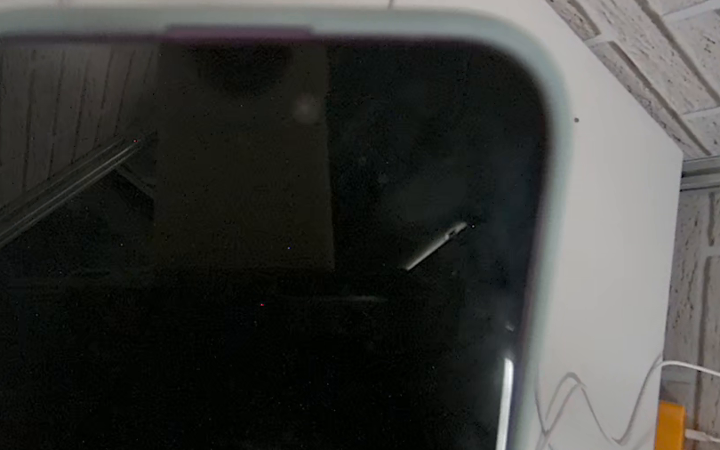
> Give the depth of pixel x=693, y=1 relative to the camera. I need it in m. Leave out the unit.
0.590
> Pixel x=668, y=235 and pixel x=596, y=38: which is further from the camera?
pixel x=668, y=235
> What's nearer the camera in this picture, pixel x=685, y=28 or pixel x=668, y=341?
pixel x=685, y=28
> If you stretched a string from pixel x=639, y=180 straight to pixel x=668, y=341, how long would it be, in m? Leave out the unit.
0.202
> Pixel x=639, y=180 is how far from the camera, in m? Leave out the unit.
0.725
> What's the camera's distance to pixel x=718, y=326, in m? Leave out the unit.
0.773
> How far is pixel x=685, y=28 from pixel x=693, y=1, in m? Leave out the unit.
0.035
